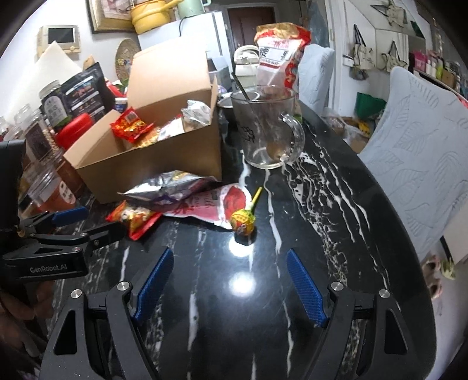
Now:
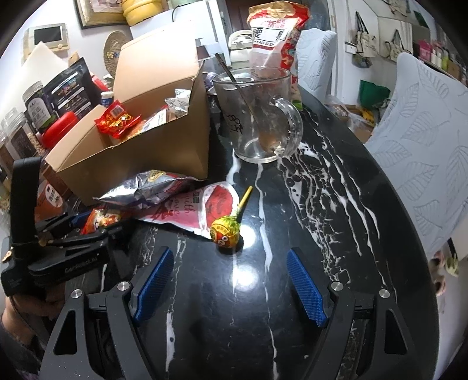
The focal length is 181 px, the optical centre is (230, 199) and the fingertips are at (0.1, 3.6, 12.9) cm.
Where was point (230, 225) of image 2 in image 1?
[248, 215]
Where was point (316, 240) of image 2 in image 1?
[316, 229]
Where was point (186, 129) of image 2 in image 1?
[204, 137]
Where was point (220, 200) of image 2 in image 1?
[236, 197]
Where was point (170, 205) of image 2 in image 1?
[191, 202]
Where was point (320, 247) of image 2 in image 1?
[320, 235]
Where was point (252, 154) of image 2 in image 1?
[260, 160]
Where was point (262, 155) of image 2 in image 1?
[269, 162]
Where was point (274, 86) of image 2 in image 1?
[283, 105]
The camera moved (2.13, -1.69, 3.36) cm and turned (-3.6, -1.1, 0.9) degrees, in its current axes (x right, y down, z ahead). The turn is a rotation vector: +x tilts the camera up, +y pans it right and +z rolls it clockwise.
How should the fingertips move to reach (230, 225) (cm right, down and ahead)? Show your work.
Same point in image 1: (248, 215)
Lens distortion: small
With the camera's turn undone = (248, 215) rotated by (3.6, 1.1, -0.9) degrees = (252, 203)
Parallax in x = 252 − 230 = 22 px
Pixels from centre = 252 − 230 = 22 px
Depth = (focal length × move right − pixels from centre × move ahead) / parallax = (181 × 2.13 − 22 × 3.36) / 22 = (385.53 − 73.92) / 22 = 311.61 / 22 = 14.2 cm
Right of the camera = (x − centre x) × depth / focal length = (230 − 230) × 14.2 / 181 = 0.0 cm
Down from the camera = (y − centre y) × depth / focal length = (225 − 199) × 14.2 / 181 = 2.0 cm
From the fingertips = (right, down, depth) − fingertips = (0.0, 2.0, 14.2) − (0.1, 3.6, 12.9) = (-0.1, -1.6, 1.3) cm
If I closed now, would that point be between the fingertips? no
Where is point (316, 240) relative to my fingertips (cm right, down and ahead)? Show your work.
Same point in image 1: (316, 229)
Lens distortion: significant, but it mostly cancels in the depth
With the camera's turn undone = (316, 229) rotated by (3.6, 1.1, -0.9) degrees = (320, 216)
Parallax in y = 216 − 240 = -24 px
Pixels from centre = 216 − 199 = 17 px
Depth = (focal length × move down − pixels from centre × move ahead) / parallax = (181 × (-1.69) − 17 × 3.36) / (-24) = (-305.89 − 57.12) / (-24) = -363.01 / (-24) = 15.1 cm
Right of the camera ≈ 7.9 cm
Down from the camera ≈ 3.8 cm
From the fingertips = (right, down, depth) − fingertips = (7.9, 3.8, 15.1) − (0.1, 3.6, 12.9) = (7.8, 0.2, 2.2) cm
If I closed now, would that point be between the fingertips? no
